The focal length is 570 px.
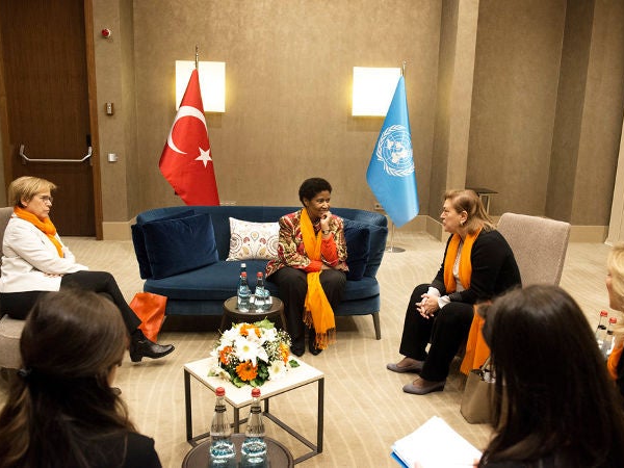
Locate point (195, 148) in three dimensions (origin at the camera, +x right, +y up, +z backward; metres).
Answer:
(-1.25, 0.91, -6.01)

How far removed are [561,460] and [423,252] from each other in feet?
18.8

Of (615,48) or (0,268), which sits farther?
(615,48)

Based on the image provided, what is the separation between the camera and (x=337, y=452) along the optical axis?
2.71m

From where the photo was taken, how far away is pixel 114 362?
125 centimetres

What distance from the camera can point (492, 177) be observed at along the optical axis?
26.1ft

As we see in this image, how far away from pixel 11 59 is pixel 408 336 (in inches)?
231

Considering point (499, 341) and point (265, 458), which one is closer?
point (499, 341)

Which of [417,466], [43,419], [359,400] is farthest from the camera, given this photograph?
[359,400]

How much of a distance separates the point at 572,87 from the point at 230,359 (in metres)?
6.57

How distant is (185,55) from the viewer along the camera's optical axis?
719 centimetres

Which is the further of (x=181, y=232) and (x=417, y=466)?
(x=181, y=232)

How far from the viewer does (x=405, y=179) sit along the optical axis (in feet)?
21.2

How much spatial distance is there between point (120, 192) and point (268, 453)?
541cm

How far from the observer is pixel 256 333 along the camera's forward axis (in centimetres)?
268

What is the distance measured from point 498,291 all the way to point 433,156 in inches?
188

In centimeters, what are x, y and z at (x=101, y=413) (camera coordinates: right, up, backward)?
(-46, -39, -122)

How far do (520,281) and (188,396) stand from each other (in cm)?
198

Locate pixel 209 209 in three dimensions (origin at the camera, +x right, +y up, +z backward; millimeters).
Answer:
(-851, 203, -4695)

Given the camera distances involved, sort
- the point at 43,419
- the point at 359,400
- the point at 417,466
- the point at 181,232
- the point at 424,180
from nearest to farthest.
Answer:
1. the point at 43,419
2. the point at 417,466
3. the point at 359,400
4. the point at 181,232
5. the point at 424,180

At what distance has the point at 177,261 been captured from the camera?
160 inches

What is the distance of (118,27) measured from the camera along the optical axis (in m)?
6.50

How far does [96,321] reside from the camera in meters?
1.20
